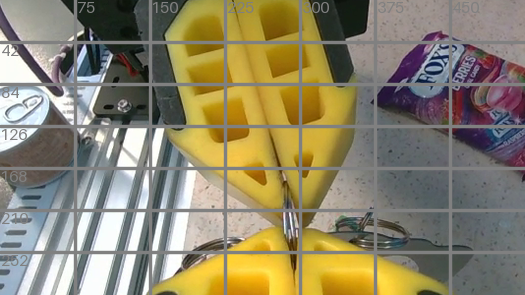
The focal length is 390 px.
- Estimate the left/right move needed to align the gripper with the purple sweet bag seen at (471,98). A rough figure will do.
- 180 mm right.
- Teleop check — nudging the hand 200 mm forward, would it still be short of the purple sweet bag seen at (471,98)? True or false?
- True.
